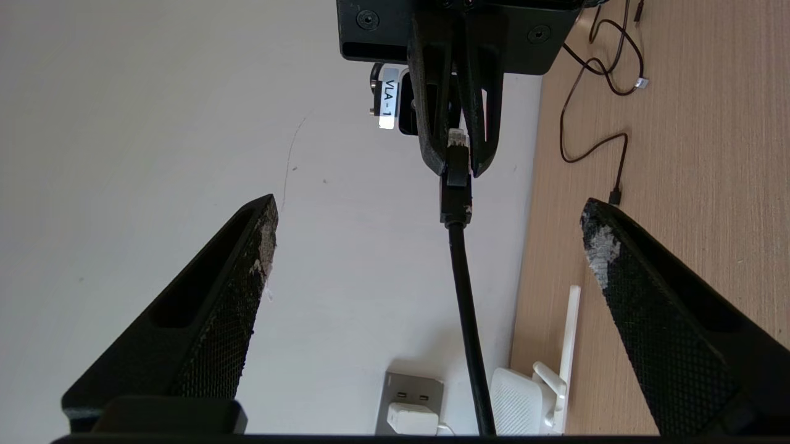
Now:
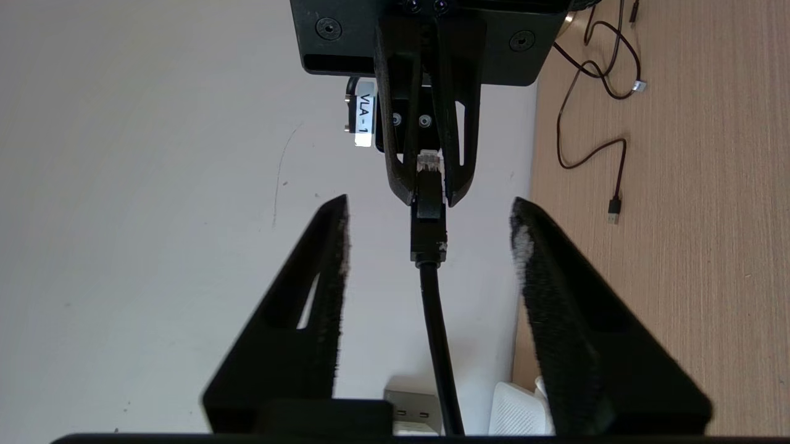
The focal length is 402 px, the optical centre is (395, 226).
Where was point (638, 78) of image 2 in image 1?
[641, 75]
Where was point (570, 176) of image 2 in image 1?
[572, 169]
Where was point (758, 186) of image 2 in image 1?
[752, 177]
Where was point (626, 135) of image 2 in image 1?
[628, 130]
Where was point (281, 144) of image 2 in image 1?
[291, 131]
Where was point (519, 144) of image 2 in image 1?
[522, 139]
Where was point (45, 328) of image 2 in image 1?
[58, 303]
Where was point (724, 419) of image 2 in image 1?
hidden
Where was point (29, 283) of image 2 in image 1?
[43, 259]
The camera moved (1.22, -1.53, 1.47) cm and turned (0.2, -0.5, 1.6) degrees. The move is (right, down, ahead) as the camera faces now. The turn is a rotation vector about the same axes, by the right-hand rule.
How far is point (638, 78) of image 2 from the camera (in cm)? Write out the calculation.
In image 1: (641, 75)
Lens distortion: small
Without the rotation = (641, 75) rotated by (-0.2, 0.5, -1.6) degrees = (641, 69)
Shift in y = 69 − 78 = -9 px, too small to triangulate
Depth by eye ≈ 44.3 cm
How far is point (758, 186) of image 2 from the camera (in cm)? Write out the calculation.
In image 1: (752, 177)
Lens distortion: small
Without the rotation = (752, 177) rotated by (-0.2, 0.5, -1.6) degrees = (757, 168)
Shift in y = 168 − 186 = -18 px
Pixels from centre = 168 − 226 = -58 px
Depth = (focal length × move down − pixels from centre × move ahead) / shift = (402 × (-1.53) − (-58) × 1.47) / (-18) = (-615.06 − (-85.26)) / (-18) = -529.8 / (-18) = 29.4 cm
